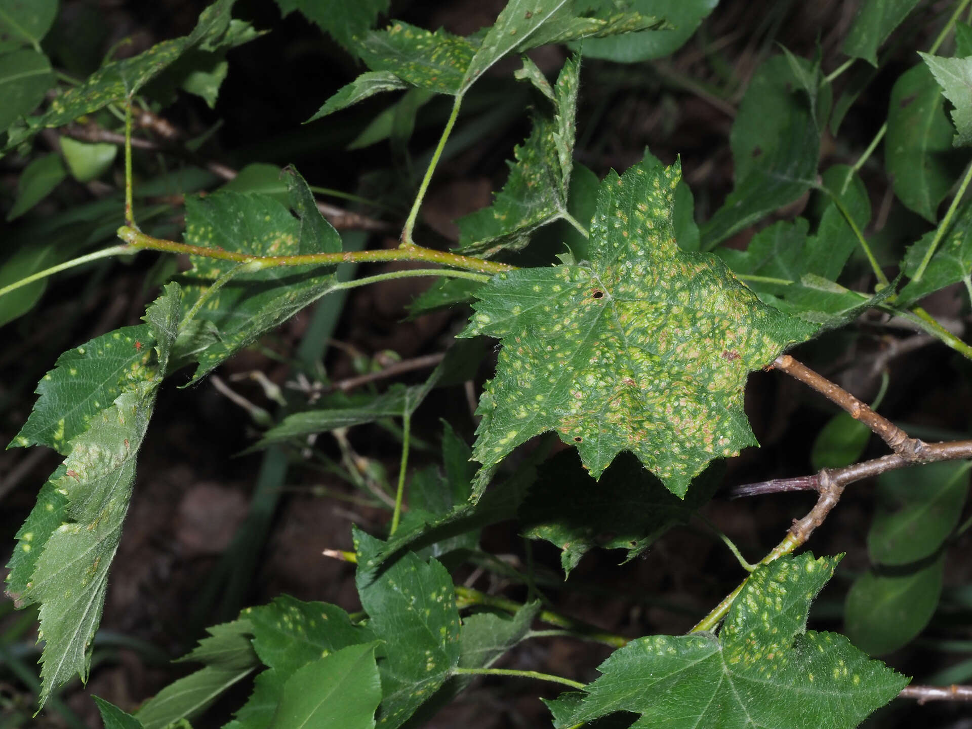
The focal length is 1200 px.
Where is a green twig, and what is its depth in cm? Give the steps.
Pixel: (316, 257)
Edge pixels: (118, 234), (514, 267)
Size in the image = sqrt((514 - 118)^2 + (267 - 234)^2) = 397 px
Physical size ≈ 9.4 cm
Distance = focal length * physical size / size in the image = 1200 * 9.4 / 397 = 28.4 cm
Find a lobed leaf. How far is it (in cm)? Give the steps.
Pixel: (90, 523)
Edge pixels: (41, 701), (172, 284)
Size in the image = sqrt((172 - 41)^2 + (701 - 284)^2) = 437 px
Physical size ≈ 9.5 cm
Distance = focal length * physical size / size in the image = 1200 * 9.5 / 437 = 26.1 cm
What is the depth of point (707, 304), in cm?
25.7
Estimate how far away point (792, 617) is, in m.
0.265
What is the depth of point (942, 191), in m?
0.353
